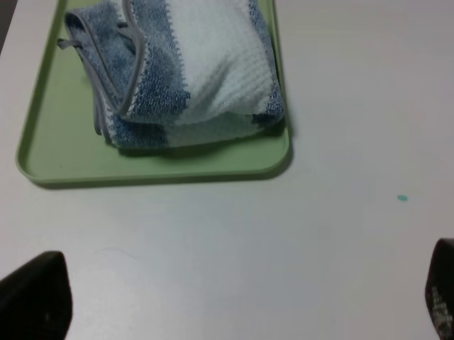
fingertip plane to the tray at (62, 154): 0.29 m
the towel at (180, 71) left/right of gripper: left
left or right from the gripper to the tray: left
gripper-frame up/down to the towel: up by 0.01 m
